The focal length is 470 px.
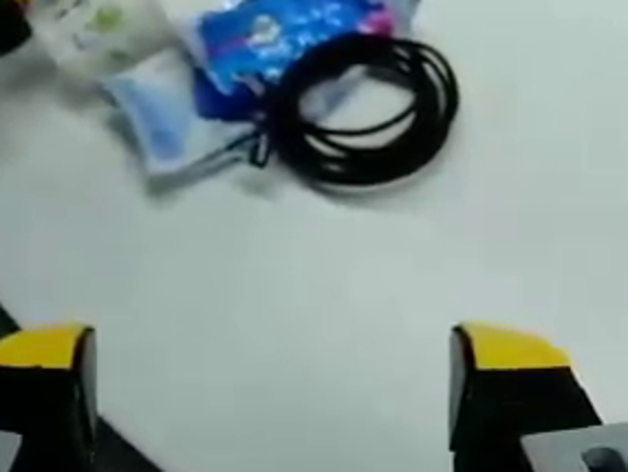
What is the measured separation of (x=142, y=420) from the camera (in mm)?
189

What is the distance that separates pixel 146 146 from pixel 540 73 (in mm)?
244

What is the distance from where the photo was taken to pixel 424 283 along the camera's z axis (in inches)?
8.11

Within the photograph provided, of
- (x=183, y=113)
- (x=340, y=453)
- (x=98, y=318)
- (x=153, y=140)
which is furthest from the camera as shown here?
(x=183, y=113)

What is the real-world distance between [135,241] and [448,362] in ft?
0.554

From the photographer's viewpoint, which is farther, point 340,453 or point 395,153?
point 395,153

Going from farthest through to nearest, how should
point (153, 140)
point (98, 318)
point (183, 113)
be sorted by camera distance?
1. point (183, 113)
2. point (153, 140)
3. point (98, 318)

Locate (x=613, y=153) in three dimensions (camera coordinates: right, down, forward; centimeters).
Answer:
(16.8, -3.4, 21.8)

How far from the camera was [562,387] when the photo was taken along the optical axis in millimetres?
83

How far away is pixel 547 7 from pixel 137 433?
36.9 centimetres

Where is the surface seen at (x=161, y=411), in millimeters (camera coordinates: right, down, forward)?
(-64, 81, 191)

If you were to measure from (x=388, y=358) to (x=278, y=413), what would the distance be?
5.0 centimetres

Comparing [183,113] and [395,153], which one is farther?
[183,113]

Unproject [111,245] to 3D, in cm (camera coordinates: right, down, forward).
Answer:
(-11.0, 0.9, 24.1)

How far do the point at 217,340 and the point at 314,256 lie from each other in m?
0.060

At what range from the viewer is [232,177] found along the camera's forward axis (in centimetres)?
25.4

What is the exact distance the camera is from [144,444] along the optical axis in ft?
0.599

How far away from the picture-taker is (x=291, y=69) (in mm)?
261

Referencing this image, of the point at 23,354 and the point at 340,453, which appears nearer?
the point at 23,354

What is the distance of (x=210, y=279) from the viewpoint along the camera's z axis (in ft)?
0.732

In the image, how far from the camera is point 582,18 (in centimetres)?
27.4

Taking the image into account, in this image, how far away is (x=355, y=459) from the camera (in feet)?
0.562

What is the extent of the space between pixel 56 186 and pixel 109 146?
0.045 m
